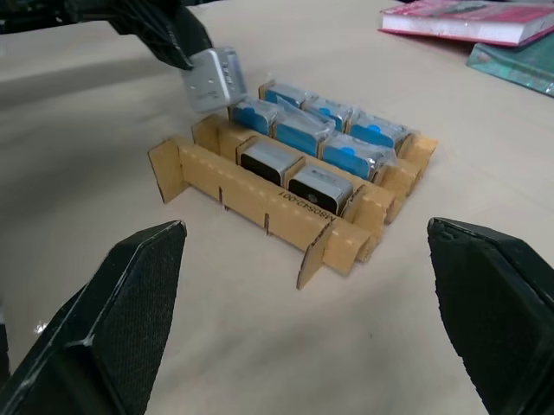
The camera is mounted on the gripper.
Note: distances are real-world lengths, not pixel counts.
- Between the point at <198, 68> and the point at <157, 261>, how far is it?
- 7.5 in
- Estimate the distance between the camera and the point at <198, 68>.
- 9.3 in
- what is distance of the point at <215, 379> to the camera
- 7.4 in
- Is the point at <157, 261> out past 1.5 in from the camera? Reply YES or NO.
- YES
